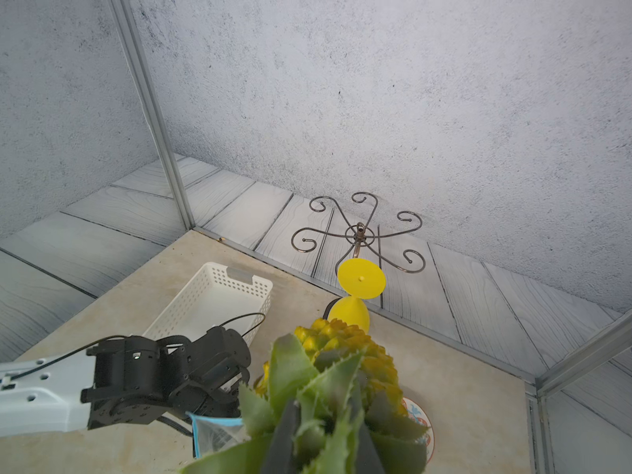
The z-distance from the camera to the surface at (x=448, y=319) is 27.0 inches.
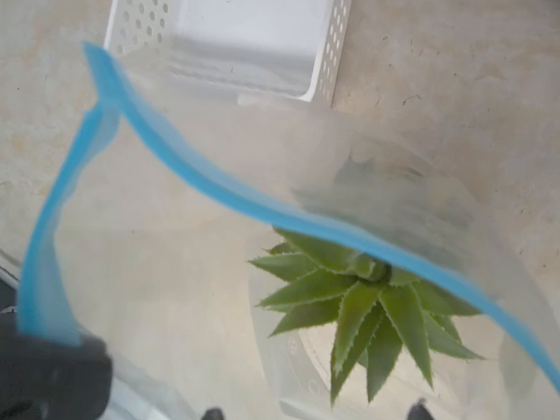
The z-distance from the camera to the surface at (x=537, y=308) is 12.9 inches.
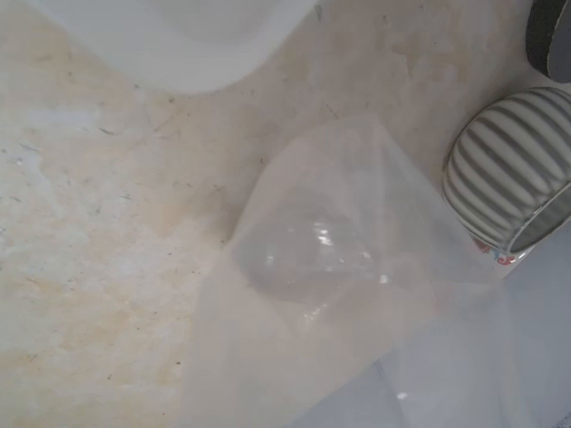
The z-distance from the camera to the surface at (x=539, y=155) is 9.5 inches.
